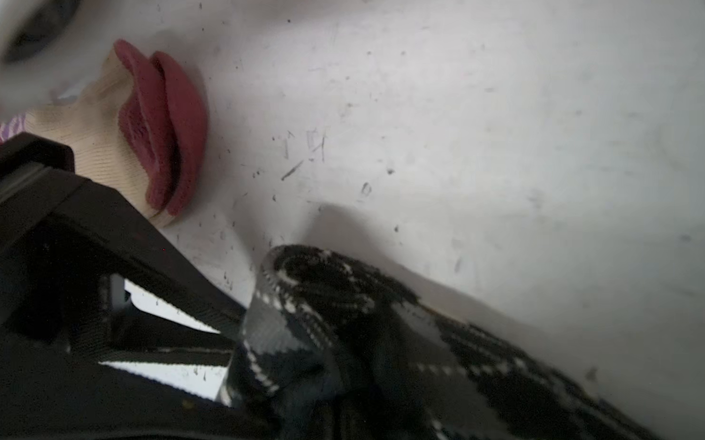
> Could you estimate how far the surface at <479, 229> is from the camera (mm)?
about 83 mm
> Q: distance between the surface at <653, 147> and the surface at <479, 229> (mm)?
about 36 mm
> Is the distance from the camera to the surface at <206, 315> greater than the distance to the surface at <687, 14>? Return a boolean.
true
> depth from camera for the surface at <421, 51>
Give it in mm.
about 89 mm
> how much further is the surface at <94, 102> than the surface at <653, 147> from the cam
Give it in mm.
about 104 mm
> Give the depth of the surface at <510, 167> relative to the camera. Give it in mm.
about 79 mm
